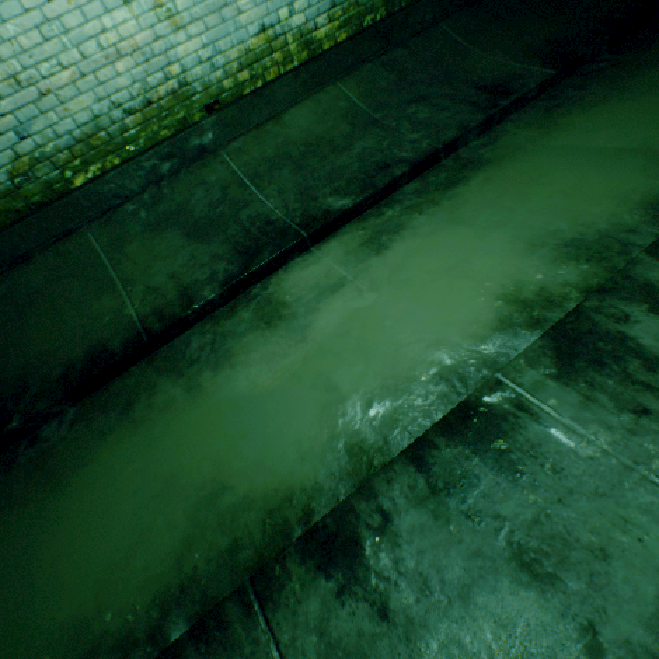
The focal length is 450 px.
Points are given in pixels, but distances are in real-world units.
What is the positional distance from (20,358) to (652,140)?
439 cm

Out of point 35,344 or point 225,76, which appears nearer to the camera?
point 35,344

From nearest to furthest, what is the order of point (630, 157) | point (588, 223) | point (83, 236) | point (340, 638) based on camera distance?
1. point (340, 638)
2. point (588, 223)
3. point (630, 157)
4. point (83, 236)

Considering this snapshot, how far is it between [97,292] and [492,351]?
2737 millimetres

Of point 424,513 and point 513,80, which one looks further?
point 513,80

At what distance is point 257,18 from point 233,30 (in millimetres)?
230

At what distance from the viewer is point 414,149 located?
3.37 m

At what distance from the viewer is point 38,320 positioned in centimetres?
320

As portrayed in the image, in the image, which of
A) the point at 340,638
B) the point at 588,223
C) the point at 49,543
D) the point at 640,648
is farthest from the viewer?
the point at 588,223

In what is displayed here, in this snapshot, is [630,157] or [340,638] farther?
[630,157]

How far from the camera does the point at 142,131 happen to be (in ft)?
11.4

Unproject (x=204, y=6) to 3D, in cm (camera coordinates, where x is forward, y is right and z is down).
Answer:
(323, -97, -250)

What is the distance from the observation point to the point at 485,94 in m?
3.59

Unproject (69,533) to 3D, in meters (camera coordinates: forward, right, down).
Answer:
(2.23, -1.25, 0.96)

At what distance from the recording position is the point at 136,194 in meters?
3.59

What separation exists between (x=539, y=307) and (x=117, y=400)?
243cm

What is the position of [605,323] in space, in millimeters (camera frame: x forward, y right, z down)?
(1917, 1158, -36)

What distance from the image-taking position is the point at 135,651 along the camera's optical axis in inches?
70.7

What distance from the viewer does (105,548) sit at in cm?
211

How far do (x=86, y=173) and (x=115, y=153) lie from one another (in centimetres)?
28

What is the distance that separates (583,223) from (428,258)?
0.87m

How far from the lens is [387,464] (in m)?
1.82

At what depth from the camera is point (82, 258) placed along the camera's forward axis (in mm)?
3377
